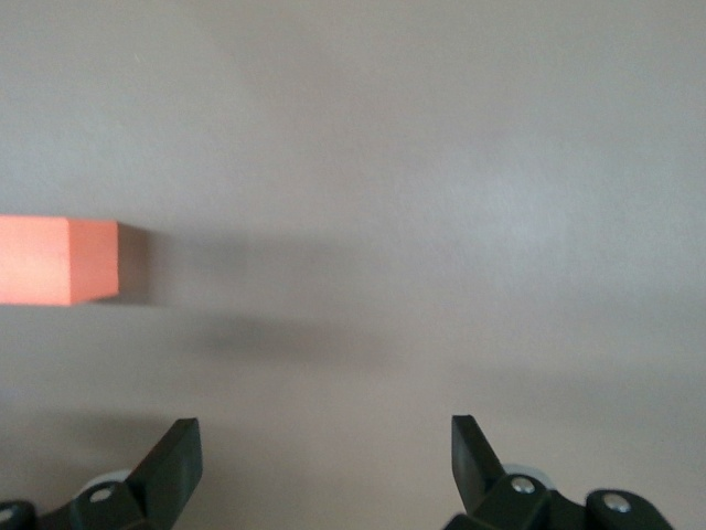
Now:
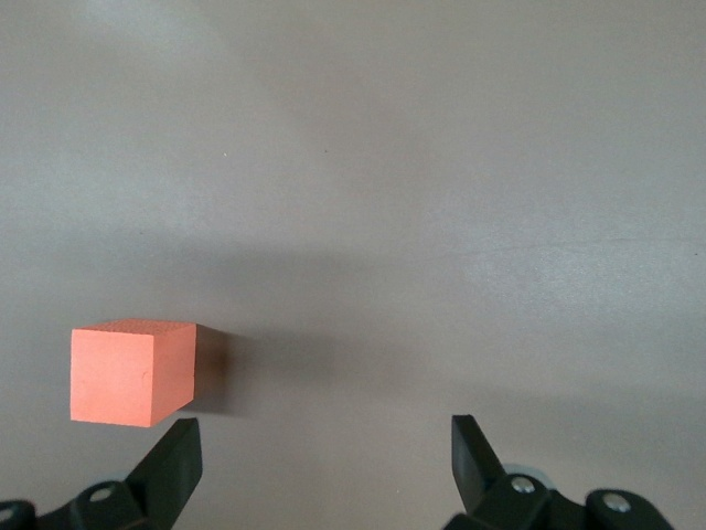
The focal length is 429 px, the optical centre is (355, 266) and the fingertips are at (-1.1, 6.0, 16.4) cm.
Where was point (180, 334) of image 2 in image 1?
[98, 225]
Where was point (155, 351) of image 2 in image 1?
[70, 234]
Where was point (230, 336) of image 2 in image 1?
[151, 232]
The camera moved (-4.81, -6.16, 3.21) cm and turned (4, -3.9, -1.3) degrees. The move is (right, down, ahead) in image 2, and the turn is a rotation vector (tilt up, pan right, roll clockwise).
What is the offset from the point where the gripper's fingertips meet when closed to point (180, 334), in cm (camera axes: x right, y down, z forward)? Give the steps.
In image 1: (98, 225)
Lens distortion: small
Without the rotation = (98, 225) rotated by (-4, 3.9, 1.3) degrees = (138, 251)
Disparity in y = 251 − 334 = -83 px
Pixels from centre = 251 − 266 = -15 px
Depth = (focal length × move down − pixels from centre × move ahead) / disparity = (429 × (-6.16) − (-15) × 3.21) / (-83) = (-2642.64 − (-48.15)) / (-83) = -2594.49 / (-83) = 31.3 cm
Right of the camera ≈ -12.9 cm
Down from the camera ≈ 4.9 cm
Offset = (right, down, depth) − fingertips = (-12.9, 4.9, 31.3) − (-1.1, 6.0, 16.4) = (-11.8, -1.1, 14.9) cm
Is that point where the fingertips would close? no
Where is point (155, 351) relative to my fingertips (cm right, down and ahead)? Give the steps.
In image 1: (70, 234)
Lens distortion: small
Without the rotation = (70, 234) rotated by (-4, 3.9, 1.3) degrees = (112, 259)
Disparity in y = 259 − 351 = -92 px
Pixels from centre = 259 − 266 = -7 px
Depth = (focal length × move down − pixels from centre × move ahead) / disparity = (429 × (-6.16) − (-7) × 3.21) / (-92) = (-2642.64 − (-22.47)) / (-92) = -2620.17 / (-92) = 28.5 cm
Right of the camera = (x − centre x) × depth / focal length = (155 − 355) × 28.5 / 429 = -13.3 cm
Down from the camera = (y − centre y) × depth / focal length = (351 − 266) × 28.5 / 429 = 5.6 cm
Offset = (right, down, depth) − fingertips = (-13.3, 5.6, 28.5) − (-1.1, 6.0, 16.4) = (-12.2, -0.4, 12.1) cm
Is that point where the fingertips would close? no
